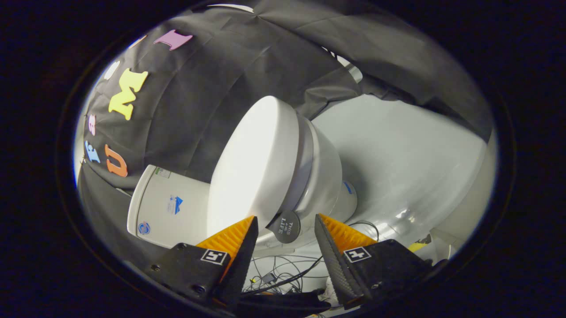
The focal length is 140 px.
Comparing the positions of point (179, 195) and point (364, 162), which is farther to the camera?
point (364, 162)

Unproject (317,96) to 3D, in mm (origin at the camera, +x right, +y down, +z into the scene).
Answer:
(213, -512, 882)

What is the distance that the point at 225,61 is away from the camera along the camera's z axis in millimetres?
620

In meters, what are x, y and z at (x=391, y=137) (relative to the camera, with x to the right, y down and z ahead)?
(0.445, -0.117, 0.477)

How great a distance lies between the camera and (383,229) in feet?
1.115

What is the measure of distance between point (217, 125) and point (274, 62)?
634mm

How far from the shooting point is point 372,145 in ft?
1.781

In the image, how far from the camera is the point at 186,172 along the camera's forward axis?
3.287ft

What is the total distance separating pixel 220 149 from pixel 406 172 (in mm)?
1166

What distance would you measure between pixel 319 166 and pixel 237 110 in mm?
893

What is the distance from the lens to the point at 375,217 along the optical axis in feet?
1.283

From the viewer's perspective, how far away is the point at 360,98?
725mm

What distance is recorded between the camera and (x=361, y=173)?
0.534 m

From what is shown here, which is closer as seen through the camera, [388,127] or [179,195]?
[179,195]

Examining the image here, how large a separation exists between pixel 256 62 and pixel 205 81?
1.172 ft

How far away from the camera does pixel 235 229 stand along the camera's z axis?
112 mm

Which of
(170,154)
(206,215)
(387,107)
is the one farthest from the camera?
(170,154)

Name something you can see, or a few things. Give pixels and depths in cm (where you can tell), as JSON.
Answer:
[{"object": "toilet lid", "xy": [254, 163]}, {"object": "seat", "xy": [306, 165]}, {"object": "black cloth wall", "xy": [198, 97], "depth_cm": 70.6}, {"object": "tank", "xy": [166, 206]}, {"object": "bowl", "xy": [325, 176]}, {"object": "pale floor", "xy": [398, 154], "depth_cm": 42.7}]
